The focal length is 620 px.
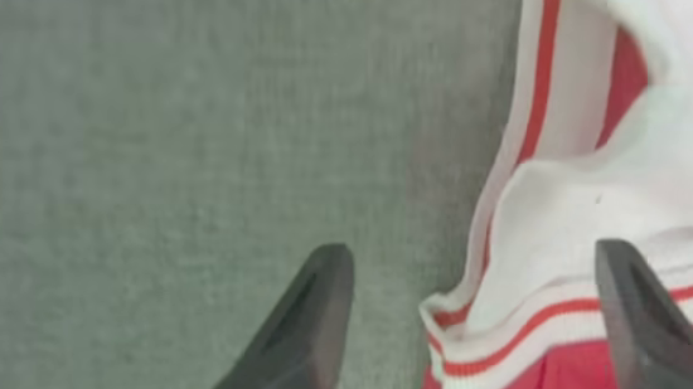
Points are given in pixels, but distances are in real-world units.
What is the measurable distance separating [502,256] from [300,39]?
63mm

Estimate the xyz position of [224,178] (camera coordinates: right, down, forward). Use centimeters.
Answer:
(-2.4, -0.3, 13.7)

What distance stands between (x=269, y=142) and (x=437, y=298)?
5.2 cm

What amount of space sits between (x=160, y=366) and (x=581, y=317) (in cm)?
9.7

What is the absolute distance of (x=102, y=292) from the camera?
14.2cm

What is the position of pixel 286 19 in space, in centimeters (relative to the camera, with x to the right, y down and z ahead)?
(-1.1, -3.5, 12.9)

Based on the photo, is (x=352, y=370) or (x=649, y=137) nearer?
(x=649, y=137)

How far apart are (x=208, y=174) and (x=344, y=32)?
4.1cm

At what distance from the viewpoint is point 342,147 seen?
0.445 ft

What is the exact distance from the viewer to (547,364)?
14.6cm

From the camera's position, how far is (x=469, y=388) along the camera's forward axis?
14.3 cm

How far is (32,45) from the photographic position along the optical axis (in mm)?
129

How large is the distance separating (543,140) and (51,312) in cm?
11.1

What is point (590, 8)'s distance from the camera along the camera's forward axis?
122 mm

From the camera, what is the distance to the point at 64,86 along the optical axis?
131mm

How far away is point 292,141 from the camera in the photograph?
13.5 centimetres

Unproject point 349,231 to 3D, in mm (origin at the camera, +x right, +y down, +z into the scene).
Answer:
(1, 8, 141)

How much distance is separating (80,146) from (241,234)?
0.04m

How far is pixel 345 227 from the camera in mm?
140
